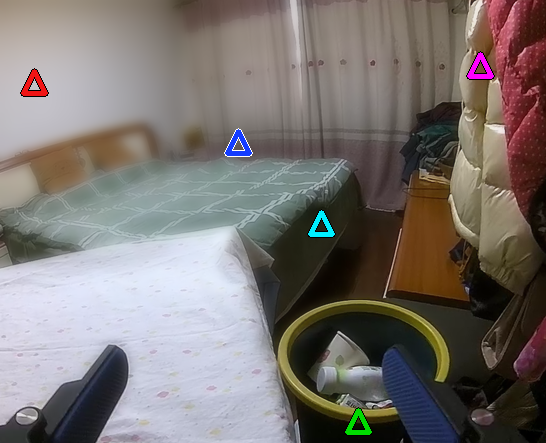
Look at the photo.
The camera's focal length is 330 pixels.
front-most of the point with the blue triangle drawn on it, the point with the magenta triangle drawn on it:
The point with the magenta triangle drawn on it.
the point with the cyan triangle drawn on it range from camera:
162.5 centimeters.
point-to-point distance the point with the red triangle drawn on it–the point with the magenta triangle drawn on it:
298.9 centimeters.
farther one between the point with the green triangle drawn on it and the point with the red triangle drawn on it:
The point with the red triangle drawn on it.
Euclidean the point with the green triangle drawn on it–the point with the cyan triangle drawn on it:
136.2 centimeters.
